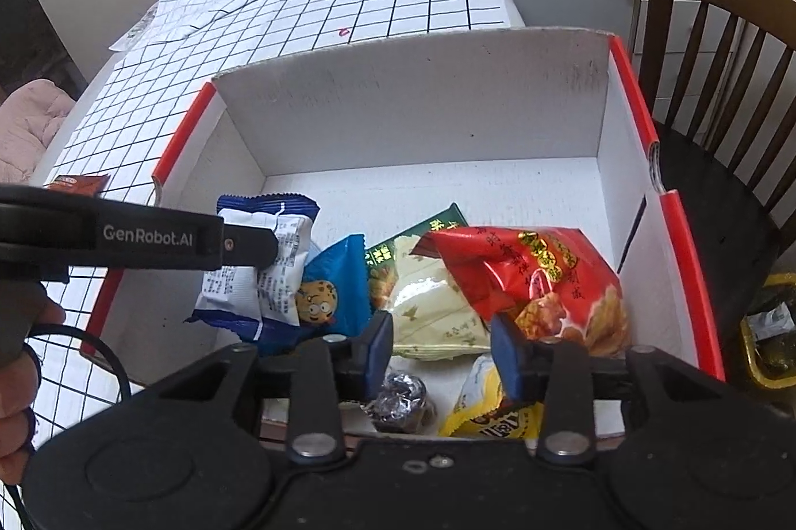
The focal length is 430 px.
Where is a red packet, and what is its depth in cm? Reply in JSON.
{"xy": [533, 272], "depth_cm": 17.5}
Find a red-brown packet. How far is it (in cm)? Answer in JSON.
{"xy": [77, 183], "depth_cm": 36.0}
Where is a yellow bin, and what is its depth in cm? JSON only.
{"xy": [784, 329], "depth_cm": 67.5}
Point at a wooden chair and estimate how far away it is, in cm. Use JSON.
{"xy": [768, 89], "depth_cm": 53.1}
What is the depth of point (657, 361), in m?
0.08
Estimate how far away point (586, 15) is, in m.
0.73
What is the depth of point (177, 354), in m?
0.22
